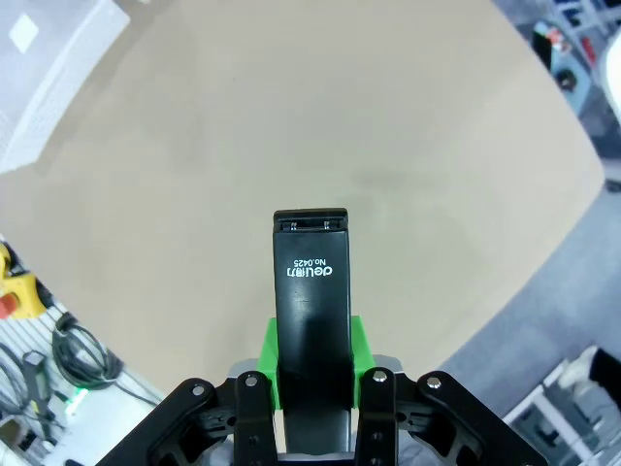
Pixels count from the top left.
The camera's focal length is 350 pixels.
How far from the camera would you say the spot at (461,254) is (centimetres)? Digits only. 35.1
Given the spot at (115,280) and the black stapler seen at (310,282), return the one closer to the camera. black stapler seen at (310,282)
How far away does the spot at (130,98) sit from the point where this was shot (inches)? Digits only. 11.8
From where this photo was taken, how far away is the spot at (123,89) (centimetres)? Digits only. 29.7
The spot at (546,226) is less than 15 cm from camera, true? nope
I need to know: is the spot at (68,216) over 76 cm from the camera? nope
